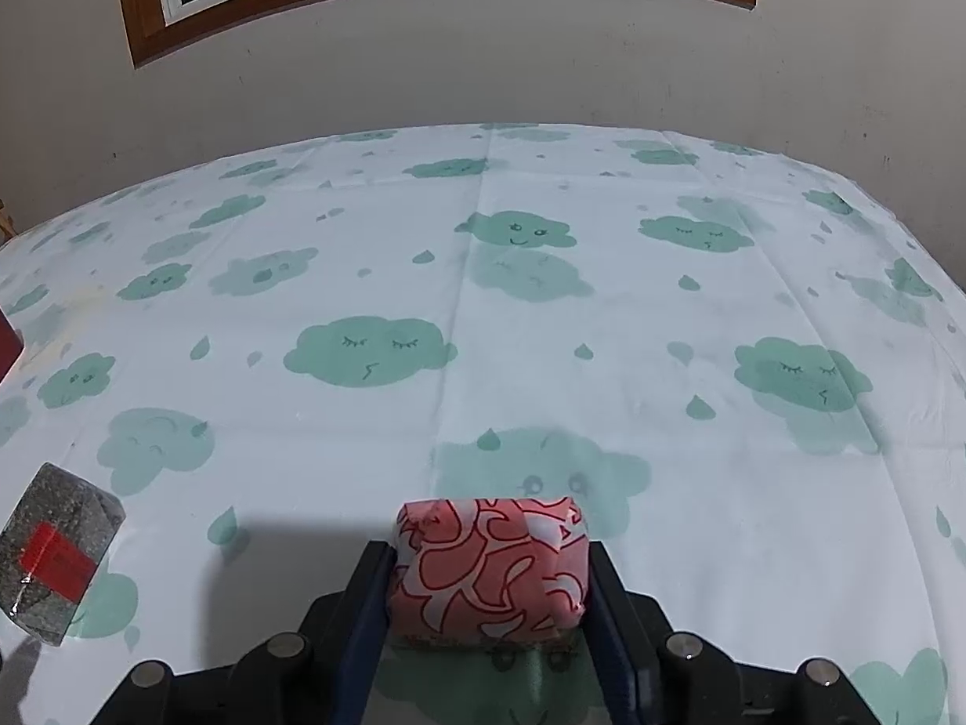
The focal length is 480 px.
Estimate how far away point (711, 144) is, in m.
0.385
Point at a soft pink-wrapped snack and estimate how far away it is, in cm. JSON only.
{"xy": [484, 571], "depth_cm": 10.0}
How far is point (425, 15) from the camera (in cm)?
75.0
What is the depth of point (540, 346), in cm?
18.6
